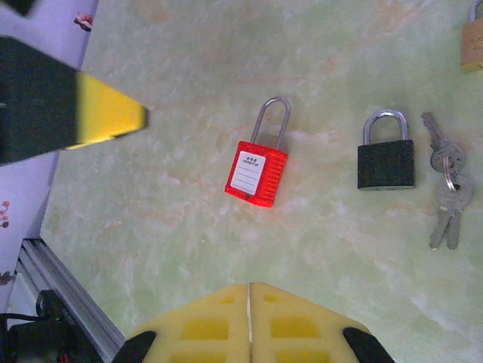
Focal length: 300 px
Input: Exceeds 6 cm in width: the black padlock at pixel (385, 162)?
A. Yes
B. No
Output: B.
Input: Range to the black padlock at pixel (385, 162)?
A. 6.0 cm
B. 10.2 cm
C. 17.4 cm
Output: C.
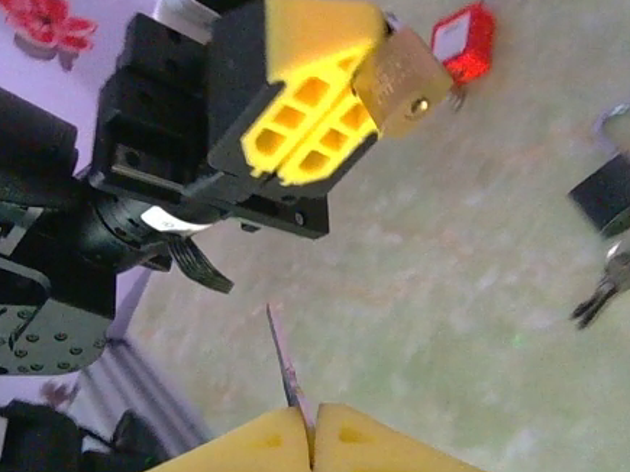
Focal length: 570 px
Input: Exceeds 1 cm in width: the brass lock at pixel (409, 91)?
A. Yes
B. No
Output: A.
Input: Range to the black lock at pixel (611, 190)?
A. 49.1 cm
B. 12.8 cm
C. 25.0 cm
Output: C.
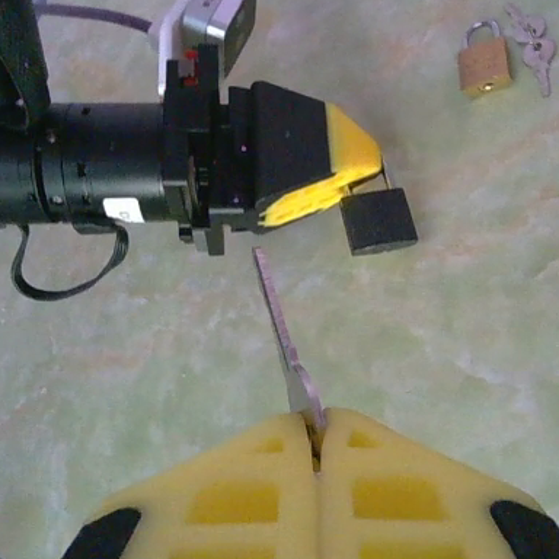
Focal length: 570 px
Input: Exceeds 1 cm in width: the small black lock?
A. Yes
B. No
Output: A.
Input: Range to the small black lock?
A. 46.9 cm
B. 82.2 cm
C. 26.8 cm
Output: C.
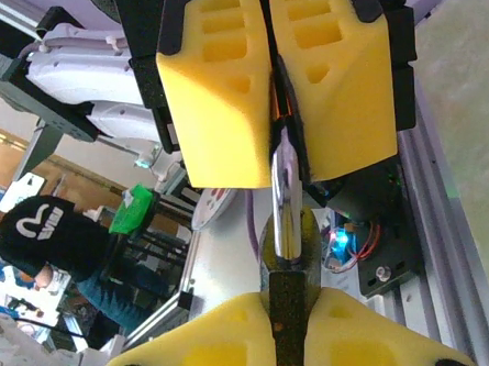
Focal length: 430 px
Input: Range to the slim silver key?
A. 7.7 cm
B. 26.9 cm
C. 11.7 cm
D. 17.7 cm
Output: A.
